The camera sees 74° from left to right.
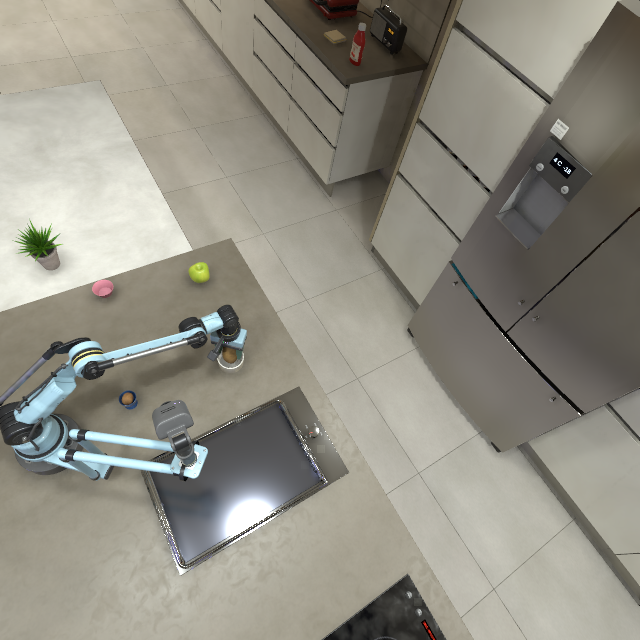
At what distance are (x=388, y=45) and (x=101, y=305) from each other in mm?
2279

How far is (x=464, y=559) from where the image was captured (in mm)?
2062

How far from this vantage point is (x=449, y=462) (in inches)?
90.49

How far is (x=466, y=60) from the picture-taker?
1.73 metres

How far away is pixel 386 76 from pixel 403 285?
4.164 ft

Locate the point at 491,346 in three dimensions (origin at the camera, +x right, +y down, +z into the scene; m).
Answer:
(0.814, 0.126, 2.012)

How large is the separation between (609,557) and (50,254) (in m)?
2.92

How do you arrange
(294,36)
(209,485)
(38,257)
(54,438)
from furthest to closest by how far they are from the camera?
(294,36)
(38,257)
(209,485)
(54,438)

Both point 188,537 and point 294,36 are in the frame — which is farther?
point 294,36

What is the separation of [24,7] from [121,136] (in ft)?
10.51

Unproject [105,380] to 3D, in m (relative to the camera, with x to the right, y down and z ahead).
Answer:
(-0.659, 0.186, 1.301)

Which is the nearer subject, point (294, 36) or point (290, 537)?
point (290, 537)

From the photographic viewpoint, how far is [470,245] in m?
1.93

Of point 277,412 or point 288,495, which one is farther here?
point 277,412

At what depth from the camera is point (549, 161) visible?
1442mm

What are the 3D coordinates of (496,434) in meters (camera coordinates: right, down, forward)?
(0.943, 0.612, 2.265)

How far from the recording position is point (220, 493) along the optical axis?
46.50 inches

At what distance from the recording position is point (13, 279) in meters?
1.58

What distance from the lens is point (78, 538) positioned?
1.08 m

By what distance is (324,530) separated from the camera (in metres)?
1.18

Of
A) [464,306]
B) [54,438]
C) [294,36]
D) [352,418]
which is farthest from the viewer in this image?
[294,36]

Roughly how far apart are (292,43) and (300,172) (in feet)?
2.78

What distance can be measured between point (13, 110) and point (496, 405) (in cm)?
278.2
